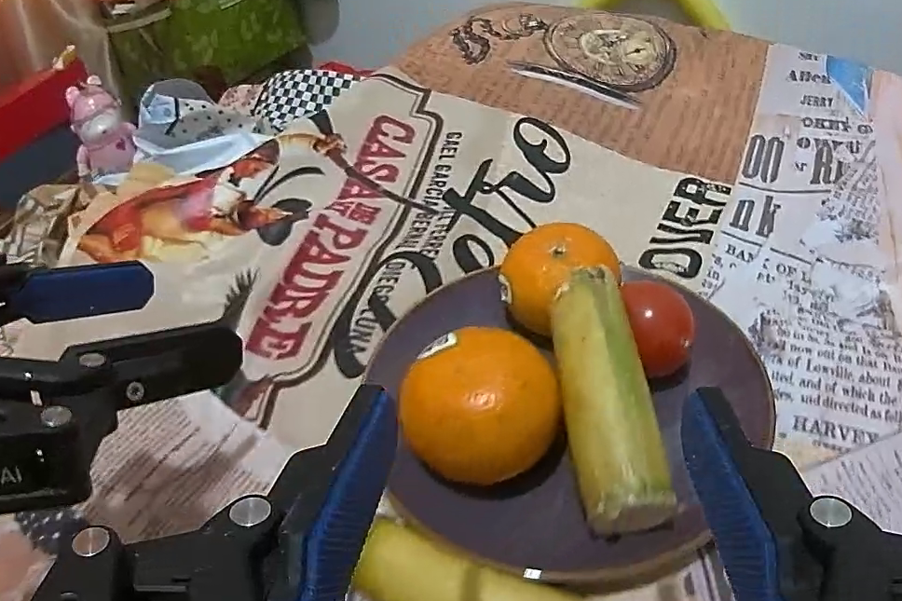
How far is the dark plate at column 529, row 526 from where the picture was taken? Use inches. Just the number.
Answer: 8.5
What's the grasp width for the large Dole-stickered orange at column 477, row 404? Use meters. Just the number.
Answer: 0.064
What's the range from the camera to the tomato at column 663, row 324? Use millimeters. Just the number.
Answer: 261
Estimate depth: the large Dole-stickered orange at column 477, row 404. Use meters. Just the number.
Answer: 0.212
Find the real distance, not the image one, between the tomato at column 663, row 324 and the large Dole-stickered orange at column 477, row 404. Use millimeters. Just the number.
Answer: 98
